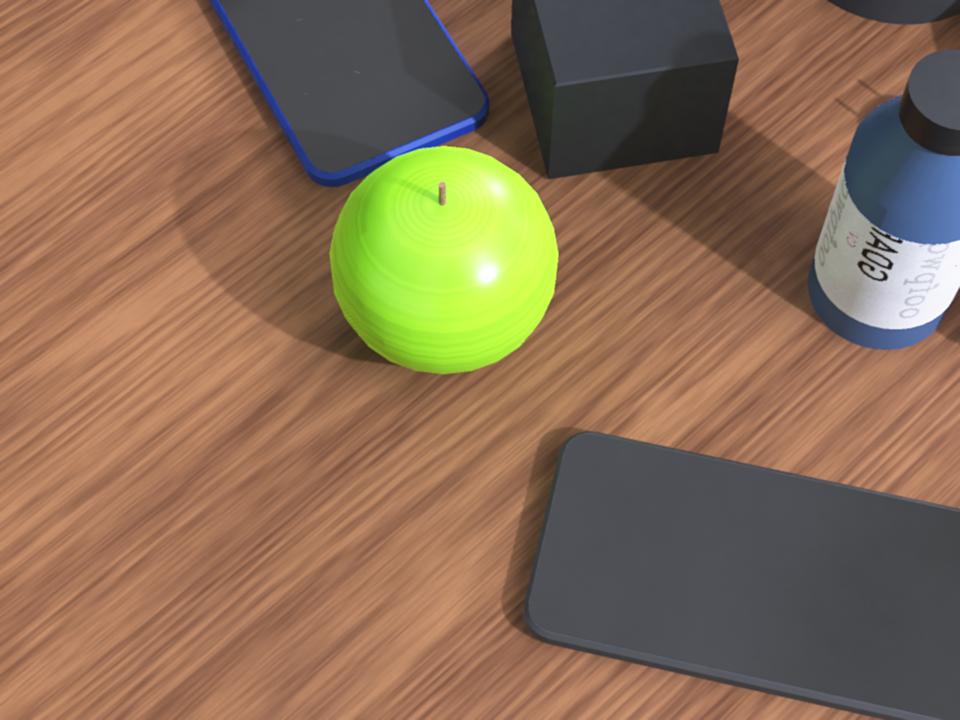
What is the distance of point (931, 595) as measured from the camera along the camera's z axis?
553 millimetres

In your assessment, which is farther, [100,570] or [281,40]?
[281,40]

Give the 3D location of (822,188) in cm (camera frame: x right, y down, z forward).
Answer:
(12.6, -6.3, 63.7)

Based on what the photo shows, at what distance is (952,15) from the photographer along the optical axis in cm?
67.4

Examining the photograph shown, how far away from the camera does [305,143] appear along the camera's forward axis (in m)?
0.635

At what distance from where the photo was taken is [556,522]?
56.4 cm

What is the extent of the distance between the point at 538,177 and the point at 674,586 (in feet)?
0.552

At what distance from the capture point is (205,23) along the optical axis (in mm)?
672

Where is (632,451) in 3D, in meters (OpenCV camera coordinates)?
(0.051, 0.030, 0.576)

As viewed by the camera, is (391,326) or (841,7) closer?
(391,326)

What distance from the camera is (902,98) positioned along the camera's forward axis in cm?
52.3

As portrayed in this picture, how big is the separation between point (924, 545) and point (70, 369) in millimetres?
294

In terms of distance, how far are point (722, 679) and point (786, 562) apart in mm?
44

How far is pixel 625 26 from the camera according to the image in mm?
599

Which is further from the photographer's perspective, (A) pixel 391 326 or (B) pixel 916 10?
(B) pixel 916 10

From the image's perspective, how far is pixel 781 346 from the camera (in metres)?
0.605

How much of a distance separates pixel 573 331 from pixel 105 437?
165mm

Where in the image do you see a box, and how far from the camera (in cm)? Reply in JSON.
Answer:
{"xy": [624, 80], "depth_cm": 59.2}
